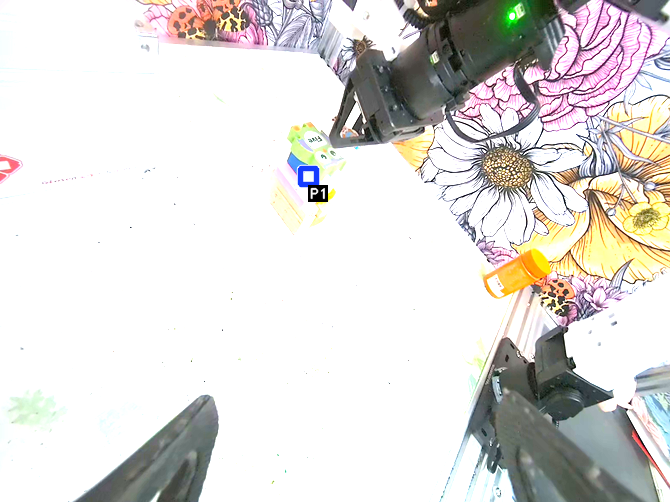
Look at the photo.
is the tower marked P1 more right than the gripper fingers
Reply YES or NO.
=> NO
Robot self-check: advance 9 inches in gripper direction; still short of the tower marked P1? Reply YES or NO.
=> YES
